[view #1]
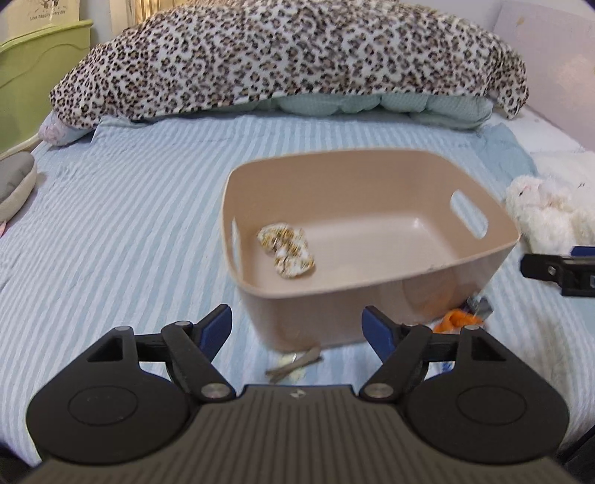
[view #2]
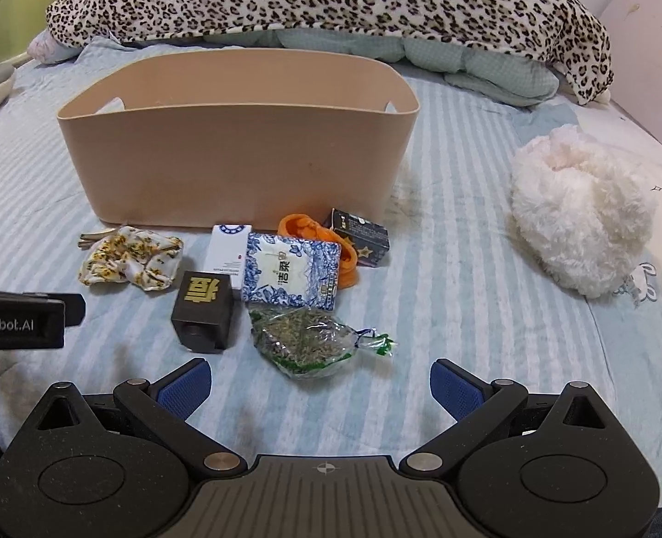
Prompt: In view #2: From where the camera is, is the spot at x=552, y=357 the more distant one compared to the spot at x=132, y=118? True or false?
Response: True.

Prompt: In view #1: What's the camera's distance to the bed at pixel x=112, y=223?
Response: Roughly 15.2 inches.

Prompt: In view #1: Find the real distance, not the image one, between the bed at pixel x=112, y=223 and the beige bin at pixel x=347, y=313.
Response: The distance is about 15.7 inches.

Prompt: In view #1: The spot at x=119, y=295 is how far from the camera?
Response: Approximately 11.7 inches.

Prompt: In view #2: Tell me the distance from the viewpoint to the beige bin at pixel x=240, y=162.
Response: It's 8.8 inches away.

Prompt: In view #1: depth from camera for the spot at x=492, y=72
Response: I'd say 22.1 inches.

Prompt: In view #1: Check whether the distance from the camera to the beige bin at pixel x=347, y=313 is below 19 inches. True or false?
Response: True.

